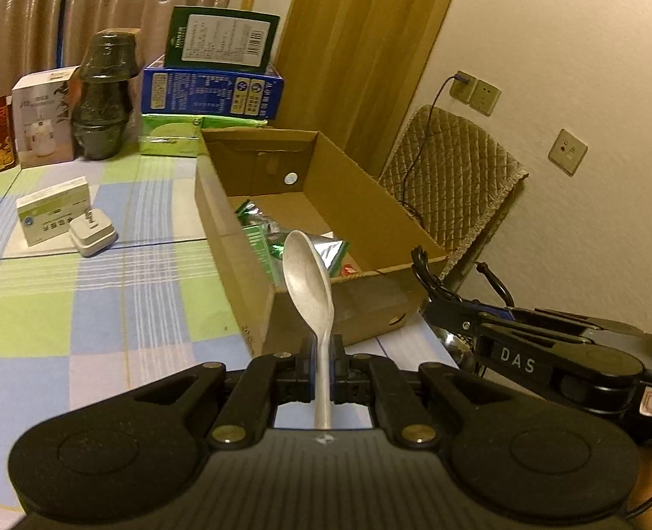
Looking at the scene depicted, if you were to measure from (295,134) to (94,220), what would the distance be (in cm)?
33.8

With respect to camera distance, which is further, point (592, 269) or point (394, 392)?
point (592, 269)

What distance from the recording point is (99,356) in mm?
266

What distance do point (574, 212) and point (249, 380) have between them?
80.0 cm

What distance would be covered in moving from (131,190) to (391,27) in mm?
801

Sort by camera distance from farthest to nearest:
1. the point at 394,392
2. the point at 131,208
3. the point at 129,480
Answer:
the point at 131,208
the point at 394,392
the point at 129,480

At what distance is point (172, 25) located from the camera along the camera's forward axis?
0.400m

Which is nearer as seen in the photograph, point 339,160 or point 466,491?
point 466,491

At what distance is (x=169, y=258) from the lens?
0.397m

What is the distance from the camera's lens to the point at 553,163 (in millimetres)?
610

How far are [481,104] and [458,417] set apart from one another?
0.929 m

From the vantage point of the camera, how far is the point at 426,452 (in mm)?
54

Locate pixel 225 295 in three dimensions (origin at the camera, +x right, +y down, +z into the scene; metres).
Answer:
(-0.122, 0.038, 0.381)

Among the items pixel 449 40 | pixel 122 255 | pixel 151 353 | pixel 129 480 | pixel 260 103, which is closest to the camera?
pixel 129 480

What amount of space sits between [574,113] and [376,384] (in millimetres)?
818

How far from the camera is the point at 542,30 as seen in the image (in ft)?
1.693

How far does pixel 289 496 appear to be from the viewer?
43 millimetres

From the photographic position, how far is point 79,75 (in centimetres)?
37.7

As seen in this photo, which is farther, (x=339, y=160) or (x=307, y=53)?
(x=307, y=53)

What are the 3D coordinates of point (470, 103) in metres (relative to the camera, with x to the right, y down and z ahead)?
(0.414, -0.460, 0.774)

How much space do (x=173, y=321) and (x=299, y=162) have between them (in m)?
0.346

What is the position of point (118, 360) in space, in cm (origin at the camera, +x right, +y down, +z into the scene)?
(-21.2, 9.8, 27.2)

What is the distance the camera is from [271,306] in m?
0.246
